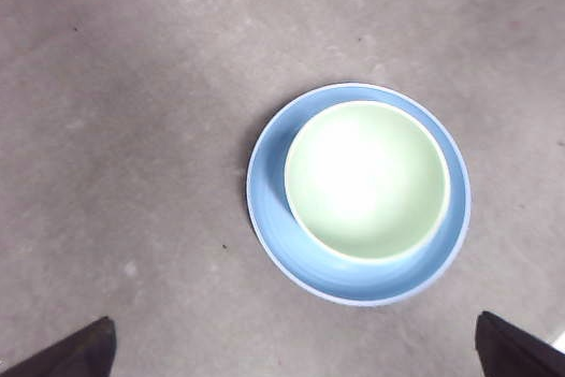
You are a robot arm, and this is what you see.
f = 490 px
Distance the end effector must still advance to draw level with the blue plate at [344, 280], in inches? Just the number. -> 10.8
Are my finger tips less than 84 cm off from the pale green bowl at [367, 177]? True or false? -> True
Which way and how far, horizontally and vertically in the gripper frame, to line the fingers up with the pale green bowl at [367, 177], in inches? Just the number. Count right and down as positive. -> (2.5, 2.3)
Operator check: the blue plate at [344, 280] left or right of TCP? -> right
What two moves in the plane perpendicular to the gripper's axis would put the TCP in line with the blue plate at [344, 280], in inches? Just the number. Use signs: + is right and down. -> (1.5, 5.4)
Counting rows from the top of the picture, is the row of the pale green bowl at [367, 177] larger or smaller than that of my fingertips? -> Smaller
